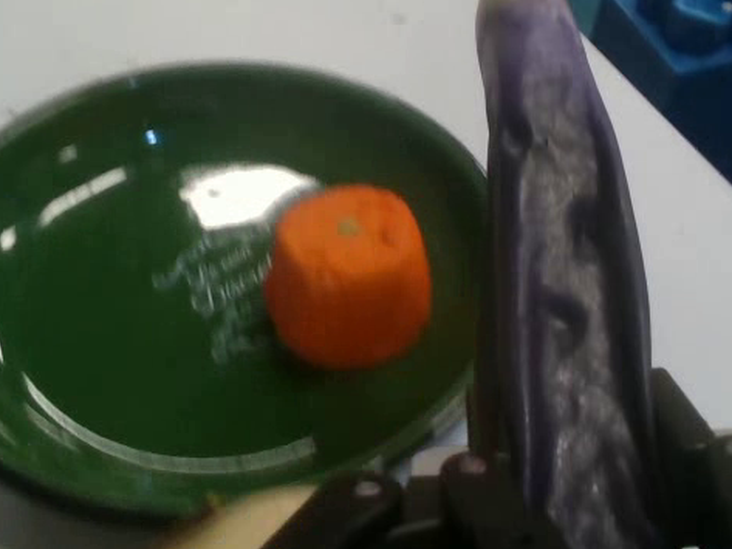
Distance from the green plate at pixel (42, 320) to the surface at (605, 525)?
26.6cm
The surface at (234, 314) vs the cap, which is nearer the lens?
can't see any cap
